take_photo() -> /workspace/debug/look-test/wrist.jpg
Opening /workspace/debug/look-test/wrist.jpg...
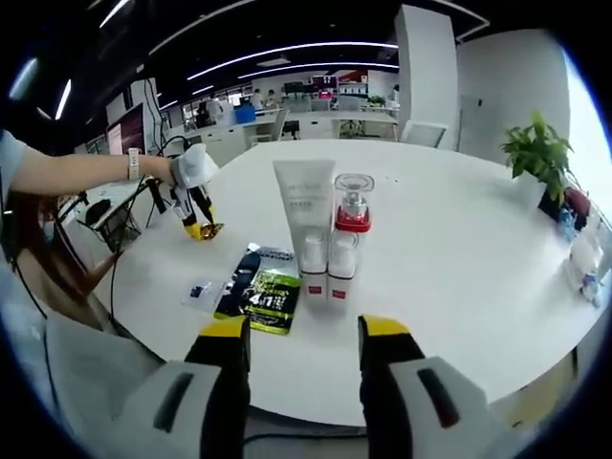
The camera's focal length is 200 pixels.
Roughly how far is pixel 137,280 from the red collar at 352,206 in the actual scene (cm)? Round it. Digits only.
45
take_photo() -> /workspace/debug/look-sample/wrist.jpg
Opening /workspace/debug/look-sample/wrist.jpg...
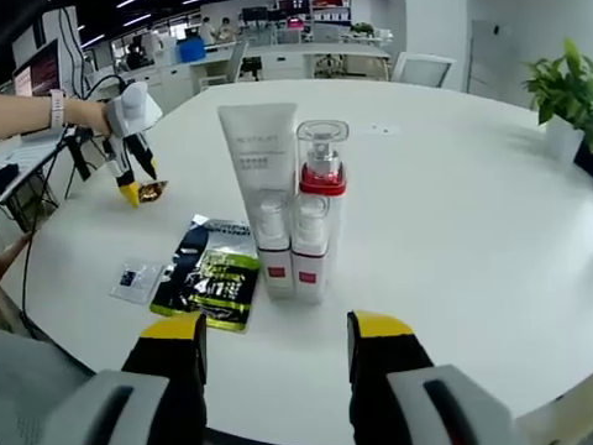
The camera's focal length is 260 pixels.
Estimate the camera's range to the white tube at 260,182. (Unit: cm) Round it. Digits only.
21
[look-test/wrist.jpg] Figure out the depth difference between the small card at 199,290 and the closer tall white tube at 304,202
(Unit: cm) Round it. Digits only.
10
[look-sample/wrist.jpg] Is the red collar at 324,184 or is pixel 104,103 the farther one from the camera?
pixel 104,103
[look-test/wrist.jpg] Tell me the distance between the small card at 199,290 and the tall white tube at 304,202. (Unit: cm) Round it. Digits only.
24
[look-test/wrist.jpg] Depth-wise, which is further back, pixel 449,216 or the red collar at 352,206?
pixel 449,216
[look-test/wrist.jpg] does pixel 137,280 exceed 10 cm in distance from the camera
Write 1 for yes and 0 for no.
1
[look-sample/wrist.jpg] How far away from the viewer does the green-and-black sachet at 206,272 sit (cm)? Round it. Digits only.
29
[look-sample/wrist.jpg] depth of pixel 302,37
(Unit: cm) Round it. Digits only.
377
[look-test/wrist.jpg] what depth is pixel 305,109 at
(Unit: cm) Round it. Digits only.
403
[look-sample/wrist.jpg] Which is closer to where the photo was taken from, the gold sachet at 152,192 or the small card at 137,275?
small card
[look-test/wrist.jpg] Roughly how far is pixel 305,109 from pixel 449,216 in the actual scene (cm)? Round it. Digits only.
454
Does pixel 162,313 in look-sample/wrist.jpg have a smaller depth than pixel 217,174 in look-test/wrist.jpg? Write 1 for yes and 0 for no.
1
